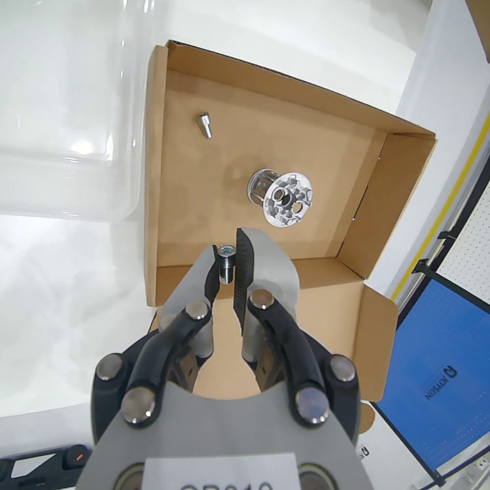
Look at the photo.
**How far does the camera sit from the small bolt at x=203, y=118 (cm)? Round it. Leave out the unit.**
22

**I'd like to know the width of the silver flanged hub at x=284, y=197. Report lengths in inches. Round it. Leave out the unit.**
3

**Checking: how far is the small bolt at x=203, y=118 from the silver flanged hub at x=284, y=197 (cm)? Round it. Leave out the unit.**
11

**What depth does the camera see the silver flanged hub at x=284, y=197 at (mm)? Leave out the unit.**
244

